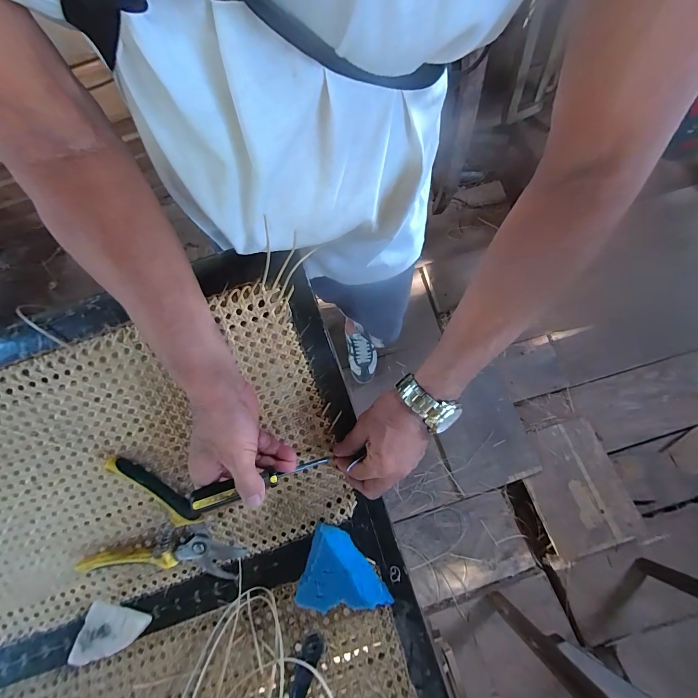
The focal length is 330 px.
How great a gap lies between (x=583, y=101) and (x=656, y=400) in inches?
57.04

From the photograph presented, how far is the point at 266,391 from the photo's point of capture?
38.4 cm

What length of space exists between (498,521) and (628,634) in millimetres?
451

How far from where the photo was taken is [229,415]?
1.017ft

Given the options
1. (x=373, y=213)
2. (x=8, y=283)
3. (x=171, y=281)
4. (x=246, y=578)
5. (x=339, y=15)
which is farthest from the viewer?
(x=8, y=283)

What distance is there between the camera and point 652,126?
20.4 centimetres

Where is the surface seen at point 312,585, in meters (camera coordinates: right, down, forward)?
(-0.038, 0.249, 0.349)

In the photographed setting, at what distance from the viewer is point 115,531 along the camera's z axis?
387 mm

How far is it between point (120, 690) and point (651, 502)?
1465 millimetres

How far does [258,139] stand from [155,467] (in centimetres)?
35.8

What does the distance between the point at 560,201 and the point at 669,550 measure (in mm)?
1438

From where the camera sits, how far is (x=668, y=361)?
122.3 cm

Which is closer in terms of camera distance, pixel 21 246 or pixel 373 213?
pixel 373 213

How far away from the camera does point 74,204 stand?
10.07 inches

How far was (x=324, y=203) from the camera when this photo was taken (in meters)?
0.30

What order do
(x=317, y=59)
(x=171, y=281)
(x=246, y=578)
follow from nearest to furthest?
(x=317, y=59), (x=171, y=281), (x=246, y=578)

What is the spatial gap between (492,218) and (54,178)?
1449 mm

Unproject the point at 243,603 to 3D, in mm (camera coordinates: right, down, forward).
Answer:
(-123, 297, 386)

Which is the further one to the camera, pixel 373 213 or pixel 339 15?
pixel 373 213

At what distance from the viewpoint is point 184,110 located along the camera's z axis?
21.1 centimetres

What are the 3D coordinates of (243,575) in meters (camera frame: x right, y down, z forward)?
(-0.126, 0.272, 0.397)

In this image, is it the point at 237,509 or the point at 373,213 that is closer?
the point at 373,213

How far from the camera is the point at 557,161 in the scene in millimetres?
230
